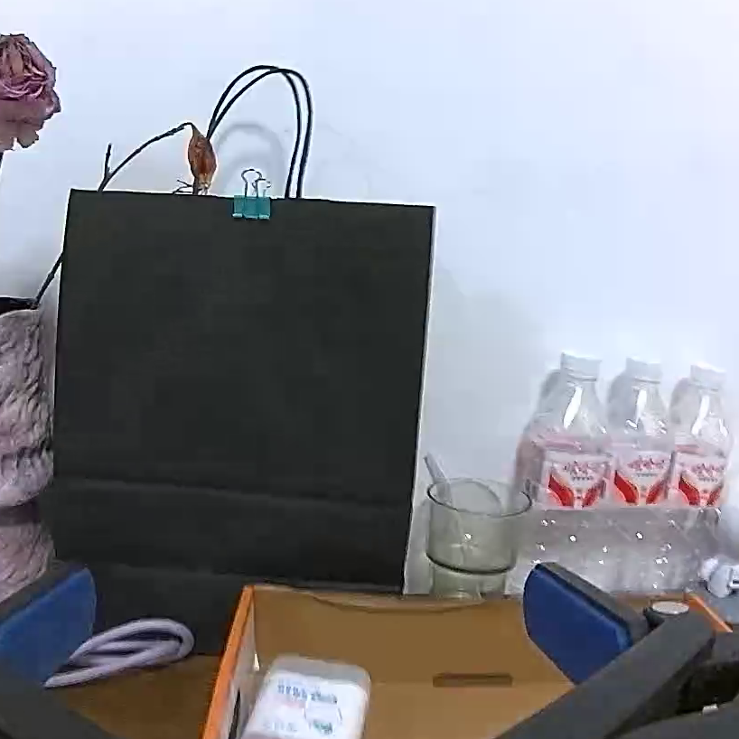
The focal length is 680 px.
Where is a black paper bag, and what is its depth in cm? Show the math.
Pixel: (242, 395)
Edges: (218, 647), (250, 219)
Size in the image = sqrt((250 - 218)**2 + (647 - 219)**2) = 429 px
Actual size ~ 30.1 cm
Distance from the camera = focal length * actual size / size in the image = 680 * 30.1 / 429 = 47.7 cm
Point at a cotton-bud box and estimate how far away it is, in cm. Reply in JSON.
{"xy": [310, 702], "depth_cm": 35.6}
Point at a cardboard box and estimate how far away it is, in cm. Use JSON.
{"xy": [495, 666], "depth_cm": 44.2}
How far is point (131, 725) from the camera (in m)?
0.38
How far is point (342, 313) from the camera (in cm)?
43.4
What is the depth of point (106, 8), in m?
0.48
